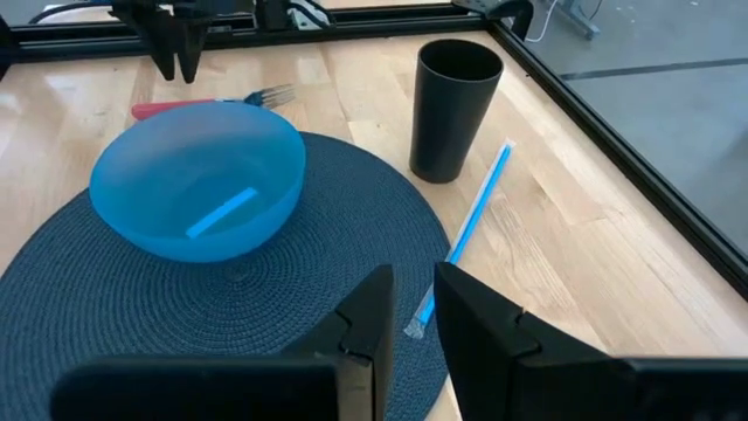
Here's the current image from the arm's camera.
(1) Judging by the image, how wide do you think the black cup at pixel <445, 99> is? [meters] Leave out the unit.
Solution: 0.065
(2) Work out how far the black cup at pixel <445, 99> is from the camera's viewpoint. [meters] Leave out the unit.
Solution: 0.330
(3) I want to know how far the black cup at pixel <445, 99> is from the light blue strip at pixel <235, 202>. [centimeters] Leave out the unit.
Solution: 22.3
